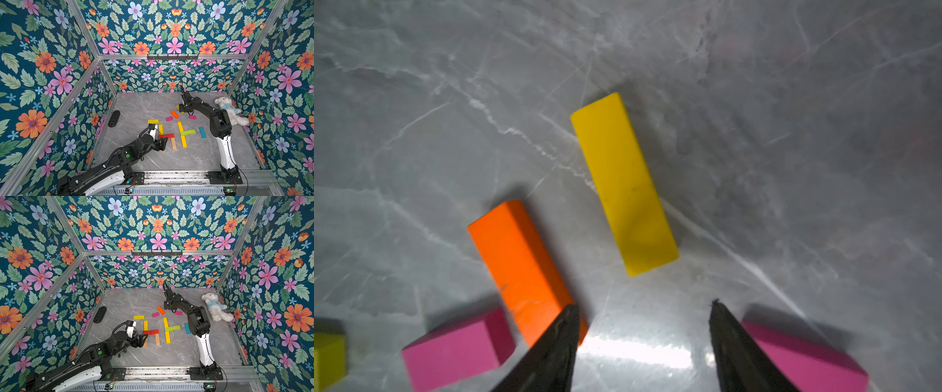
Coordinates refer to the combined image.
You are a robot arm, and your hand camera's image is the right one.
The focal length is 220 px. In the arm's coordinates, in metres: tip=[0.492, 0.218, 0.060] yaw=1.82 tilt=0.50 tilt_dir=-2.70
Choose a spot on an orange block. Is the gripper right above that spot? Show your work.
Orange block: at (521, 268)
Spot straight below the gripper: (643, 281)
Offset right in the image ≈ -0.071 m
Offset up in the image ≈ 0.009 m
Image right, in the arm's axes = (cos(yaw), sin(yaw)) = (cos(1.82), sin(1.82)) = (-0.247, 0.969)
Image up, in the arm's axes = (-sin(yaw), cos(yaw)) = (-0.969, -0.247)
Move = offset right · image right + offset up · image up = -0.071 · (-0.247, 0.969) + 0.009 · (-0.969, -0.247) = (0.009, -0.071) m
Target = tip + move = (0.492, 0.218) + (0.009, -0.071) = (0.501, 0.147) m
Length of the move = √(0.009² + (-0.071)²) = 0.072 m
Lined up (within 0.02 m)? 0.072 ≥ 0.02, so no
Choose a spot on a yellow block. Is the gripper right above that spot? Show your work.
Yellow block: at (623, 183)
Spot straight below the gripper: (643, 281)
Offset right in the image ≈ -0.010 m
Offset up in the image ≈ 0.055 m
Image right, in the arm's axes = (cos(yaw), sin(yaw)) = (cos(1.82), sin(1.82)) = (-0.247, 0.969)
Image up, in the arm's axes = (-sin(yaw), cos(yaw)) = (-0.969, -0.247)
Move = offset right · image right + offset up · image up = -0.010 · (-0.247, 0.969) + 0.055 · (-0.969, -0.247) = (-0.051, -0.023) m
Target = tip + move = (0.492, 0.218) + (-0.051, -0.023) = (0.441, 0.195) m
Length of the move = √((-0.051)² + (-0.023)²) = 0.056 m
Lined up (within 0.02 m)? 0.056 ≥ 0.02, so no
